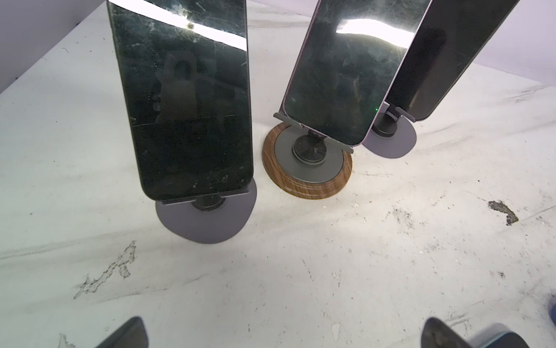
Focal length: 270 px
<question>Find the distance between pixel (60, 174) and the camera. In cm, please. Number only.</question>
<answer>24.0</answer>
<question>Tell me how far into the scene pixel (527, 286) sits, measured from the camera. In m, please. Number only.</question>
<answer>0.241</answer>
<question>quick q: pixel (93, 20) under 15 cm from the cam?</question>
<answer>Nope.</answer>
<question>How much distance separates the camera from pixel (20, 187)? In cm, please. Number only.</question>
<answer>23.0</answer>
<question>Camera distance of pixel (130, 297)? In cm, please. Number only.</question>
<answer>19.6</answer>
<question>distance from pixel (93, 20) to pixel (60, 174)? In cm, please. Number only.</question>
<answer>22.7</answer>
